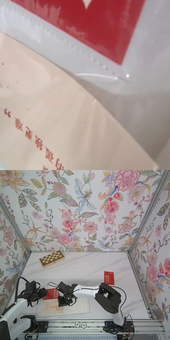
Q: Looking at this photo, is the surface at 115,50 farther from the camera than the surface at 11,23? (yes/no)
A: no
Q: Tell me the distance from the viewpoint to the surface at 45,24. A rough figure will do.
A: 95 mm
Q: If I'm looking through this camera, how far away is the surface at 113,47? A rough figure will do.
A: 82 mm
